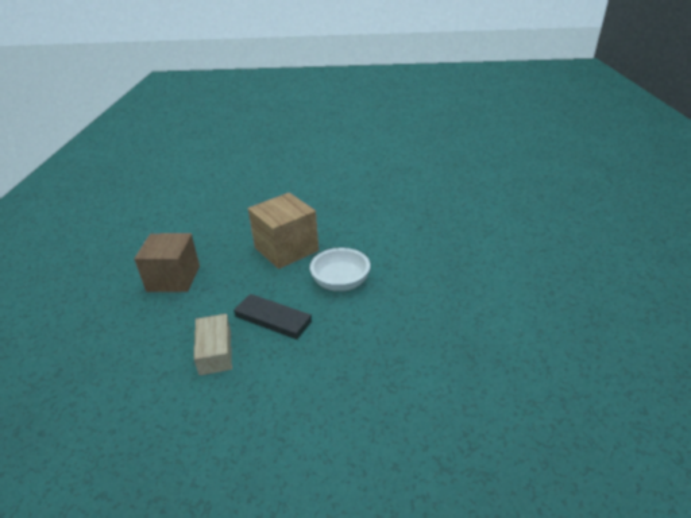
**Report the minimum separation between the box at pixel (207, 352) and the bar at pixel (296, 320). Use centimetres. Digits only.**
1.7

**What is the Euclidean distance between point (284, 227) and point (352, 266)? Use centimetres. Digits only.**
9.0

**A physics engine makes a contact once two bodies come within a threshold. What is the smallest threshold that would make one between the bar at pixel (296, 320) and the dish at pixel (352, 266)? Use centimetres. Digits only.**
4.3

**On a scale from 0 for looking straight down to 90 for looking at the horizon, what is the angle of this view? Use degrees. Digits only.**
54

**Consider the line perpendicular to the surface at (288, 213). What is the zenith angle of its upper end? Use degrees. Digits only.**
2

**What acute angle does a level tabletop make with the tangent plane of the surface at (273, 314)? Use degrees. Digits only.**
1

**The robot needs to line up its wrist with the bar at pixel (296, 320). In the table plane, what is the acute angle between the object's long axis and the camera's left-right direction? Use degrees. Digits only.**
28

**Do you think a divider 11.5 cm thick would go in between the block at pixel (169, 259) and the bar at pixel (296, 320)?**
no

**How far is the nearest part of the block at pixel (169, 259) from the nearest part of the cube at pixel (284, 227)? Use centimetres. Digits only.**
6.9

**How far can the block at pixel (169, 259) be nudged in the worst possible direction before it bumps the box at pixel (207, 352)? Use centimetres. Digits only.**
7.2

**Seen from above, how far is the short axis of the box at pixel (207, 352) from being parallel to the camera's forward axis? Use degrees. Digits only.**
78

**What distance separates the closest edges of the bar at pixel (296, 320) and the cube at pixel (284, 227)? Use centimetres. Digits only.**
5.8

